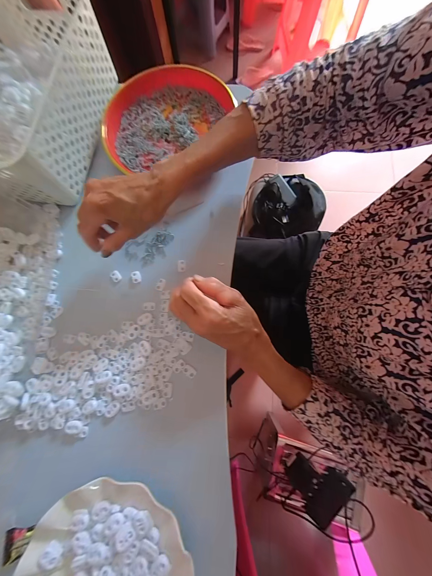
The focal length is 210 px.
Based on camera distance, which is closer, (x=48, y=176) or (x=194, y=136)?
(x=48, y=176)

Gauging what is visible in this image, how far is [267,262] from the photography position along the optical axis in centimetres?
46.0

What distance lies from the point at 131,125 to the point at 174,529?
584 mm

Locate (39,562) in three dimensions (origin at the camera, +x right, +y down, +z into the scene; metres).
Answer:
(-0.190, 0.295, 0.226)

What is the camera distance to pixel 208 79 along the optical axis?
1.176ft

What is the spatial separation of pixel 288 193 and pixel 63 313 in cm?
73.4

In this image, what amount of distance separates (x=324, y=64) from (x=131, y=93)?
1.053 ft

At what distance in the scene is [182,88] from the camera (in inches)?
14.71

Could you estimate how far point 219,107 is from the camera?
363mm

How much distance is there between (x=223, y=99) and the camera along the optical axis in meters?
0.352

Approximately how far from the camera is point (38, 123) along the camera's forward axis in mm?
262

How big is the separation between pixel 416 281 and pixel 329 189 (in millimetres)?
1162

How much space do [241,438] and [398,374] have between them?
89.8 cm

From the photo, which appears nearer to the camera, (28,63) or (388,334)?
(388,334)

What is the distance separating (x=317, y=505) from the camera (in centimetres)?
67.4

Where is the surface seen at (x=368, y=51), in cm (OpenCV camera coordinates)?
(13.7, -21.2, 18.7)

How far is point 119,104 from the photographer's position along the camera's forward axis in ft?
1.189

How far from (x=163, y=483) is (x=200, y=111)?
558mm

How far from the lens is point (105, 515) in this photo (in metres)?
0.239

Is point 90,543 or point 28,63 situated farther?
point 28,63

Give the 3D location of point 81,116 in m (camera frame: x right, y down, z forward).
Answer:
(-0.209, -0.266, 0.325)

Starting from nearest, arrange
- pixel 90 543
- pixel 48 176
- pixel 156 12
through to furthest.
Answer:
pixel 90 543, pixel 48 176, pixel 156 12

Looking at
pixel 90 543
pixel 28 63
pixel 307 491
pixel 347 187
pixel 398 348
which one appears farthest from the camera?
pixel 347 187
